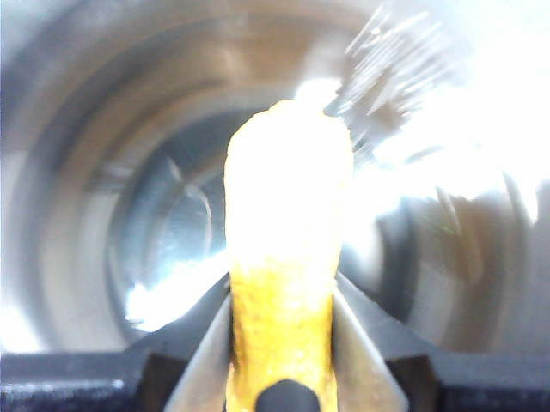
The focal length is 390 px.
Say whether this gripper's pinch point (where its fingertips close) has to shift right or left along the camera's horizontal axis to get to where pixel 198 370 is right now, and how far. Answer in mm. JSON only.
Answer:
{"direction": "left", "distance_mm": 18}

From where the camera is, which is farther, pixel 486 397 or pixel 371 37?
pixel 371 37

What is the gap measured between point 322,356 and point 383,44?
0.155m

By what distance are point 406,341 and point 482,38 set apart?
0.660 feet

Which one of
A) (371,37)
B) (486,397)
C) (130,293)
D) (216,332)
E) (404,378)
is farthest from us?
(130,293)

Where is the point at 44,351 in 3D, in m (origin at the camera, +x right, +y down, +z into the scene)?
(-0.109, 0.068, 0.179)

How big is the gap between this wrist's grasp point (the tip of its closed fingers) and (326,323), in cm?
2.8

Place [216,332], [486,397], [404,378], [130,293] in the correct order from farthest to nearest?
[130,293] > [216,332] > [404,378] > [486,397]

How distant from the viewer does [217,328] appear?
99mm

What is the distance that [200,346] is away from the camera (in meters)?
0.086

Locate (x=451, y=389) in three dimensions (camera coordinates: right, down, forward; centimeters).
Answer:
(2.7, 2.9, 6.2)

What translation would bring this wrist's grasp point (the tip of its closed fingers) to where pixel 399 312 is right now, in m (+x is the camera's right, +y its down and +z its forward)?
(0.069, 0.038, 0.096)

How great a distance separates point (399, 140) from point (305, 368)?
149 mm

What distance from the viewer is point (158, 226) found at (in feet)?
0.746

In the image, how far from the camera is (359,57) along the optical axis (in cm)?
19.8

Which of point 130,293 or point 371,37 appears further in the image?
point 130,293

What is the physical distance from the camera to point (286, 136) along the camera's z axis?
9.9 cm

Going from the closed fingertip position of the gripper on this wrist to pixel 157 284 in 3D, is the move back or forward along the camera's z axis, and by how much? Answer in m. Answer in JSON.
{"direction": "forward", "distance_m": 0.089}

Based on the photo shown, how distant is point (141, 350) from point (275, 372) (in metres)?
0.040

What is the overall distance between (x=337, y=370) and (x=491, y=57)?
196mm

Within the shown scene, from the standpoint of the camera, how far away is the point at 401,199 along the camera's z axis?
0.738 feet

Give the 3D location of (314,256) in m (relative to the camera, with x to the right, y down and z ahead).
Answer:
(0.009, 0.014, 0.102)

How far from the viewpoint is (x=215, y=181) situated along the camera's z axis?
23.2 cm

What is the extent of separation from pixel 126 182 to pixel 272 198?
0.485ft

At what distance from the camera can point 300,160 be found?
0.322 ft

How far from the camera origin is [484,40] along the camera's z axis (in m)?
0.219

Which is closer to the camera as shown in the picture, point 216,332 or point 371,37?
point 216,332
